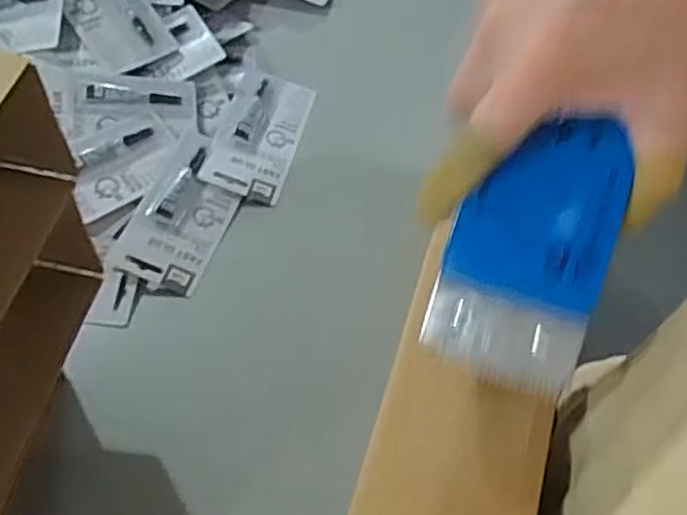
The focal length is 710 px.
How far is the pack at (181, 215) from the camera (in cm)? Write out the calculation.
Edge pixels: (200, 133), (114, 271)
True size ~ 14.7 cm
Apparent size = sqrt((200 - 114)**2 + (271 - 133)**2) = 163 px
Depth = focal length * true size / apparent size = 710 * 14.7 / 163 = 64.0 cm
